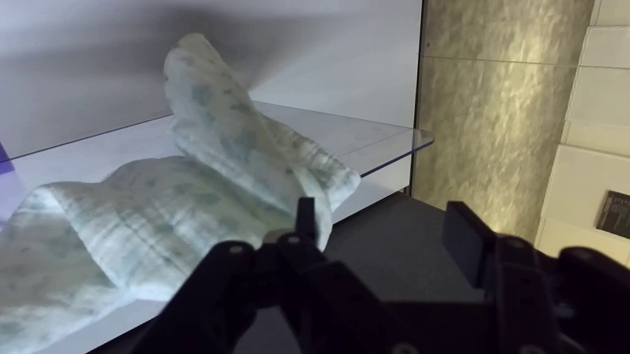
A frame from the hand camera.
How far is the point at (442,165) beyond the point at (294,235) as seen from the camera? 268 centimeters.
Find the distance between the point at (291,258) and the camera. 11 centimeters.
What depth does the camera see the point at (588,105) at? 416 centimeters.
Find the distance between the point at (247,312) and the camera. 12 centimeters.
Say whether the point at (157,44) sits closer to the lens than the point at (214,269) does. No.
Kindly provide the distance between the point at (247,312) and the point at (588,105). 520 centimeters.
